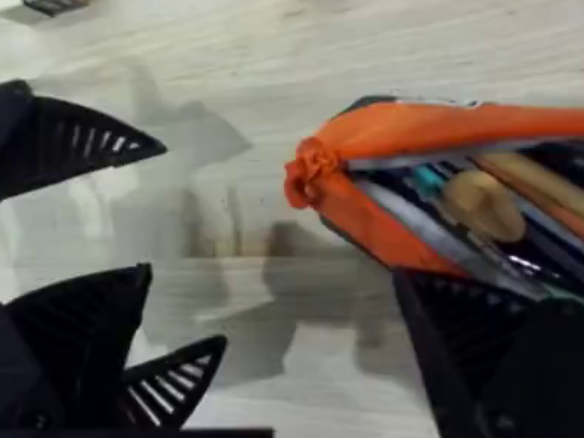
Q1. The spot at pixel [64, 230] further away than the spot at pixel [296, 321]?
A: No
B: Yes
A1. B

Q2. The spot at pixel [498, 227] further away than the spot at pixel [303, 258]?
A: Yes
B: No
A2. B

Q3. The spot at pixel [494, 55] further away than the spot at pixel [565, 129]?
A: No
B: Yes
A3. B

